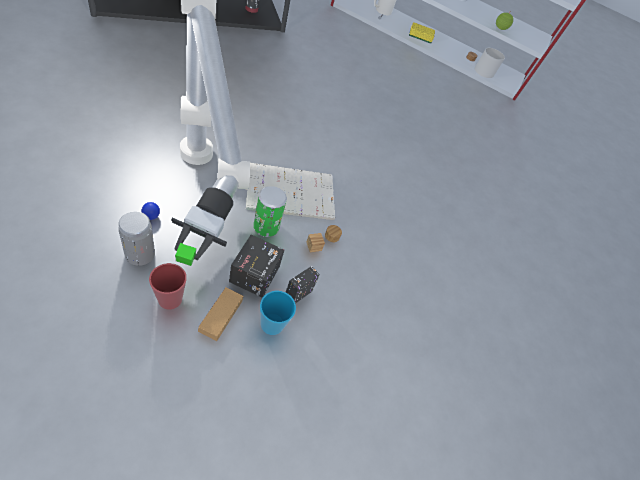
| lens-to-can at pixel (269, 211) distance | 97.1 centimetres |
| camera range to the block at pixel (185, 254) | 85.6 centimetres |
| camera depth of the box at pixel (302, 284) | 90.4 centimetres |
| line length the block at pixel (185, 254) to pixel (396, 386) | 52.4 centimetres |
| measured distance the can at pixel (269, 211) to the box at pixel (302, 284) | 19.1 centimetres |
